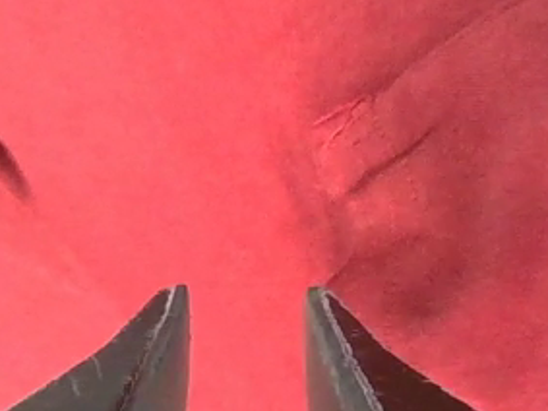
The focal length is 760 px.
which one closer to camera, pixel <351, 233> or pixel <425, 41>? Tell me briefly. Closer: pixel <425, 41>
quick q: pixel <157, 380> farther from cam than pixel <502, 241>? nope
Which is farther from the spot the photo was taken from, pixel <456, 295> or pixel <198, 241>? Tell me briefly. Pixel <198, 241>, I'd say.
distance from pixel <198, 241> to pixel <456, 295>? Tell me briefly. 8.2 centimeters
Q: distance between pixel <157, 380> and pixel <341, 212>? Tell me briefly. My estimate is 10.7 centimeters.
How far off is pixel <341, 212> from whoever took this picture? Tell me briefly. 20.3 centimeters, roughly.
